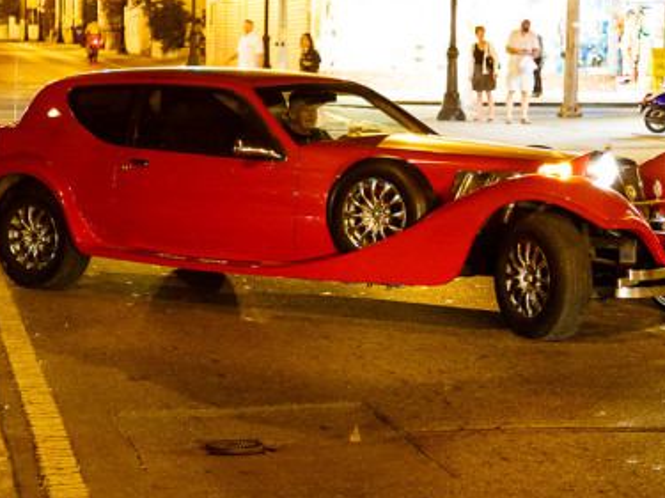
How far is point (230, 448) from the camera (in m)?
6.70
